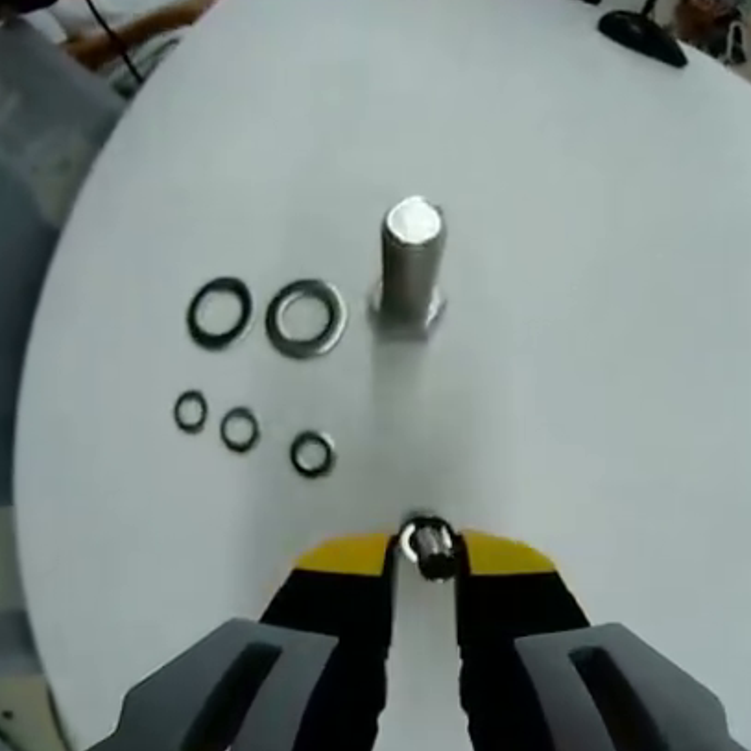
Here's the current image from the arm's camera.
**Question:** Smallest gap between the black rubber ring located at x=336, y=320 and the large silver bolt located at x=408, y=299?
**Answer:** 1.3 cm

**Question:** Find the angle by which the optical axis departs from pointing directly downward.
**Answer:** 12 deg

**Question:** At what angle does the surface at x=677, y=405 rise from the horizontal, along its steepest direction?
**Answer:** 0 deg

